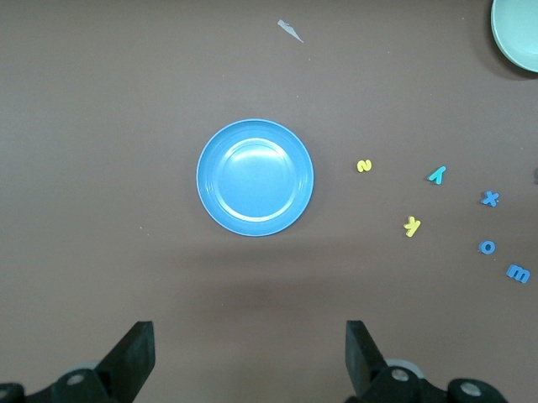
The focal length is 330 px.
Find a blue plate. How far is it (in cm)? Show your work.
Position in the image: (255, 174)
Endpoints: (255, 119), (255, 236)
Size in the image = 236 - 119 = 117 px
Physical size ≈ 19.8 cm
Depth = focal length × physical size / size in the image = 330 × 19.8 / 117 = 55.8 cm
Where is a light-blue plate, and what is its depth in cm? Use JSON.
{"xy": [514, 17], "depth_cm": 54.6}
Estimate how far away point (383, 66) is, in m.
0.56
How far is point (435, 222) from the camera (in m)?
0.58
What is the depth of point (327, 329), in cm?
59.9
